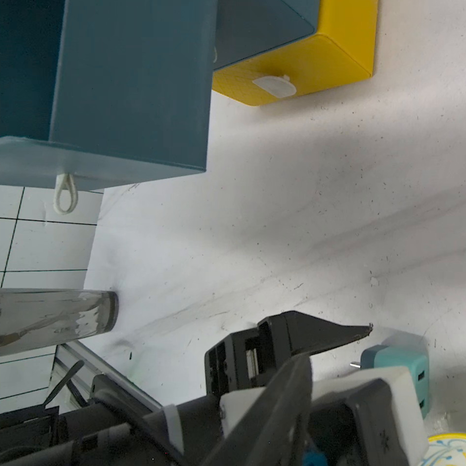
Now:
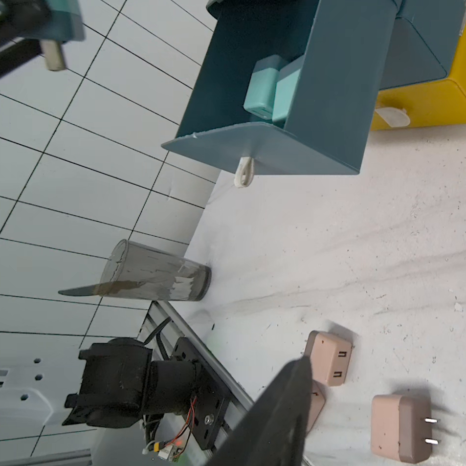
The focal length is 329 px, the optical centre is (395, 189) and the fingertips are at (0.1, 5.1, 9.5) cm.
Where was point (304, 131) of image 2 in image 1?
[89, 137]
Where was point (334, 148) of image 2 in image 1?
[152, 149]
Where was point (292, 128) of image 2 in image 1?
[63, 137]
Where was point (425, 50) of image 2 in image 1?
[277, 3]
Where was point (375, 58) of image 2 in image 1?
[198, 21]
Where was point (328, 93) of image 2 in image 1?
[128, 75]
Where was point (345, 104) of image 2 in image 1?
[159, 90]
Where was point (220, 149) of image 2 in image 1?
[22, 171]
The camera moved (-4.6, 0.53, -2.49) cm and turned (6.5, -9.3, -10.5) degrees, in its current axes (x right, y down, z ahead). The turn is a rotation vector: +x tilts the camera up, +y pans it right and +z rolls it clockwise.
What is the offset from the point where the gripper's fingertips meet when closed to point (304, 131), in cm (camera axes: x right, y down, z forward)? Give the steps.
Same point in image 1: (89, 137)
Lens distortion: small
Without the rotation = (89, 137) rotated by (-6.5, 9.3, 10.5) degrees = (189, 136)
Shift in x = 189 - 304 = -115 px
Pixels from centre = 189 - 395 = -206 px
Depth = (focal length * move right - pixels from centre * move ahead) / shift = (329 * (-4.6) - (-206) * (-2.49)) / (-115) = (-1513.4 - 512.94) / (-115) = -2026.34 / (-115) = 17.6 cm
Right of the camera: about -4.9 cm
Down from the camera: about -2.9 cm
Offset = (right, down, depth) - fingertips = (-4.9, -2.9, 17.6) - (0.1, 5.1, 9.5) = (-5.0, -8.0, 8.1) cm
Between the fingers? no
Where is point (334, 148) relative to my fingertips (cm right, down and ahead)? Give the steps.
Same point in image 1: (152, 149)
Lens distortion: small
Without the rotation = (152, 149) rotated by (-6.5, 9.3, 10.5) degrees = (235, 154)
Shift in x = 235 - 334 = -99 px
Pixels from centre = 235 - 395 = -160 px
Depth = (focal length * move right - pixels from centre * move ahead) / shift = (329 * (-4.6) - (-160) * (-2.49)) / (-99) = (-1513.4 - 398.4) / (-99) = -1911.8 / (-99) = 19.3 cm
Right of the camera: about -3.6 cm
Down from the camera: about -2.2 cm
Offset = (right, down, depth) - fingertips = (-3.6, -2.2, 19.3) - (0.1, 5.1, 9.5) = (-3.7, -7.3, 9.8) cm
Between the fingers? no
